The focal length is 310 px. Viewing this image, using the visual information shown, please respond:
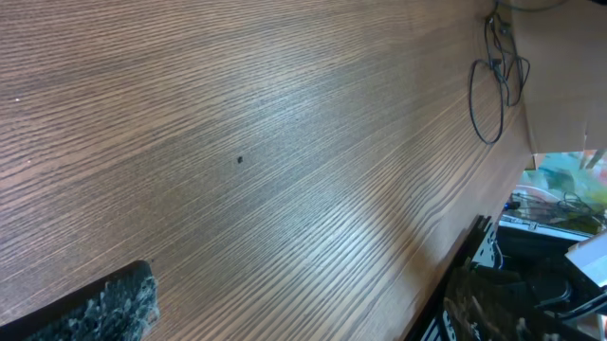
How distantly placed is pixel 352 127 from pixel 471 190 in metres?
0.337

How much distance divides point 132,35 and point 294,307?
0.252 metres

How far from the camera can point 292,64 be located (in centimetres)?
28.4

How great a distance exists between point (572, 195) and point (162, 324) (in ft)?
8.920

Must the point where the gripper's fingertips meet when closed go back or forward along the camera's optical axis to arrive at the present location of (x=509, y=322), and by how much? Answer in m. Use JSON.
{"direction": "back", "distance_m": 0.027}

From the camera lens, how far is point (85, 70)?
18.1 centimetres

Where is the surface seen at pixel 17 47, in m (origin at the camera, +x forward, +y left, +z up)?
(0.162, 0.153, 0.066)

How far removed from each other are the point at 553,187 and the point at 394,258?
243.4cm

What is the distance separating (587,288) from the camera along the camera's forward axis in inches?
14.30

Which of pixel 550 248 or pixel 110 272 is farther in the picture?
pixel 550 248

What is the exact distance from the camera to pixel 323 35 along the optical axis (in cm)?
31.2

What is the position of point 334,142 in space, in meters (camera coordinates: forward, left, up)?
(0.319, -0.031, 0.030)

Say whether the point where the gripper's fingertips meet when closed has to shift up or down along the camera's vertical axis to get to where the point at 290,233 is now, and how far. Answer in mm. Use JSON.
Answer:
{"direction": "down", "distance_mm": 23}

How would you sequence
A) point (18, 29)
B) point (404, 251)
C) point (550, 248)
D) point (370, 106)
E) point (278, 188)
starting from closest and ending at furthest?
point (18, 29) < point (278, 188) < point (370, 106) < point (404, 251) < point (550, 248)

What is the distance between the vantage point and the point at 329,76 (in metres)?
0.316

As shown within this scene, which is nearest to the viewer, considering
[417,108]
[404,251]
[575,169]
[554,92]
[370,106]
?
[370,106]

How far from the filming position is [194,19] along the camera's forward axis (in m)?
0.225

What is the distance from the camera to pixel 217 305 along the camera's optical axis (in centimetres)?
23.3

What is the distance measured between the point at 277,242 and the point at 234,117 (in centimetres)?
11.2

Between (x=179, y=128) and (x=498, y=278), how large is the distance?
18.15 inches

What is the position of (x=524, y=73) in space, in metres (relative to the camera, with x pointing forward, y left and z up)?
(0.754, -0.548, 0.243)

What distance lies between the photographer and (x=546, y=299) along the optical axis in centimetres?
37.6

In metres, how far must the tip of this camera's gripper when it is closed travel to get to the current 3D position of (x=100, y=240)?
0.152

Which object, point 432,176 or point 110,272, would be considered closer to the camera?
point 110,272

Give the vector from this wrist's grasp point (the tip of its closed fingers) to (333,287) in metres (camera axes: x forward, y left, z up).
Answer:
(0.220, -0.031, -0.086)

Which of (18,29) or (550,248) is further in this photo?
(550,248)

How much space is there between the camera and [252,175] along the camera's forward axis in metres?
0.255
